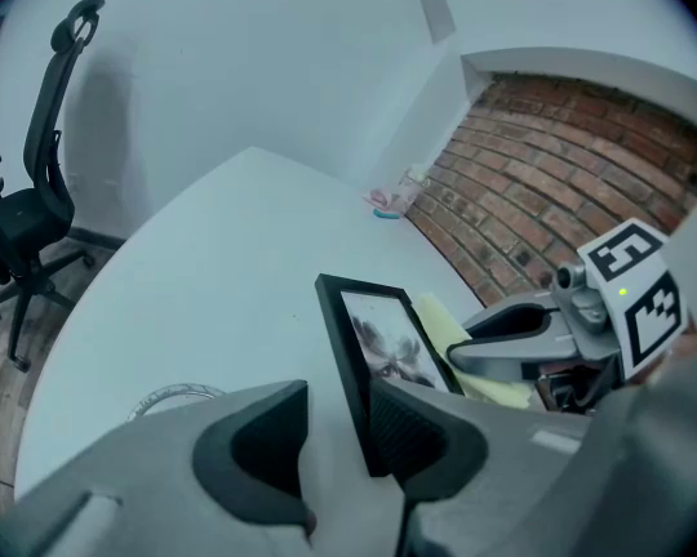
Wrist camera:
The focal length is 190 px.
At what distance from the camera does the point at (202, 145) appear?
About 21.6 inches.
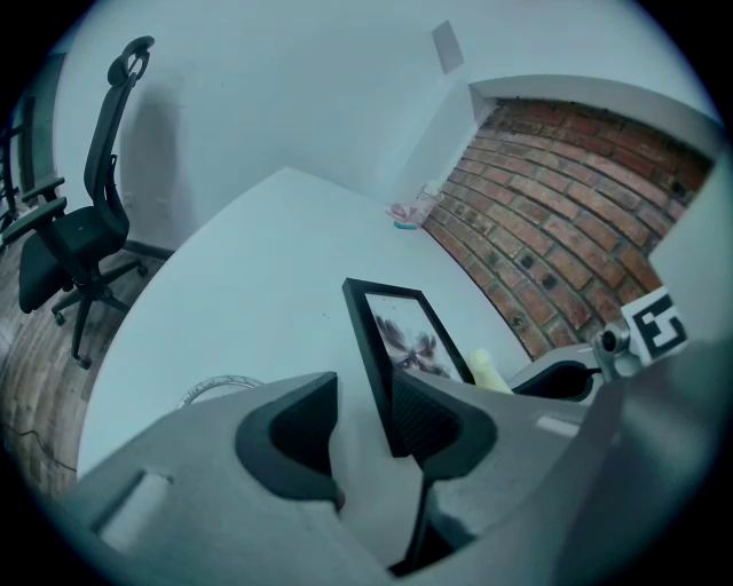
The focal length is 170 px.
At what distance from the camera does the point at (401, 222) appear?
About 23.0 inches.
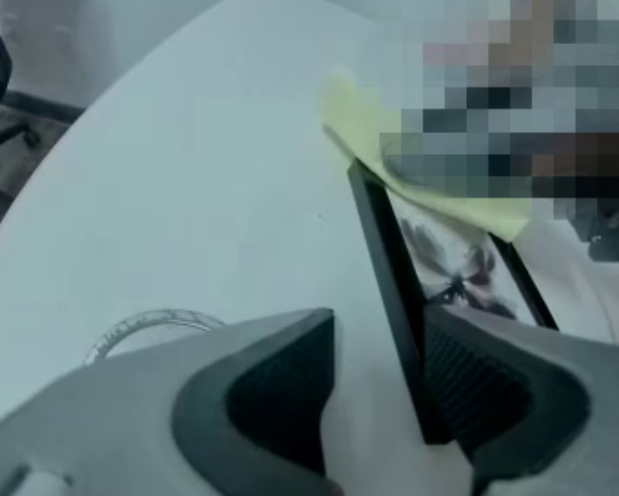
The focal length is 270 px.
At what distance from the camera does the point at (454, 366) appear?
About 3.5 inches.
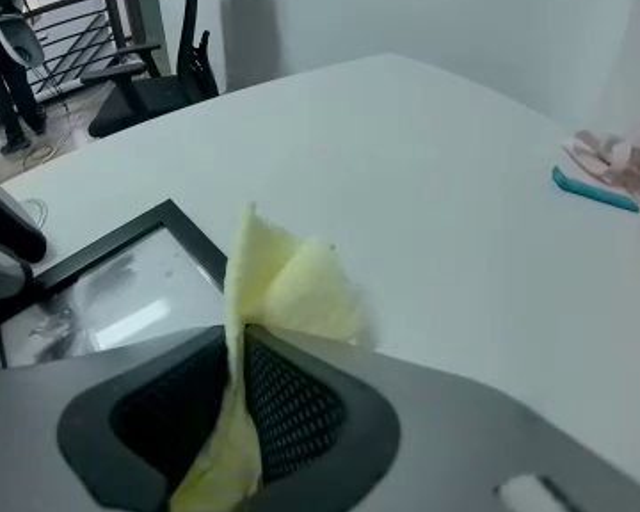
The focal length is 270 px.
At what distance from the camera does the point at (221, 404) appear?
About 4.2 inches.
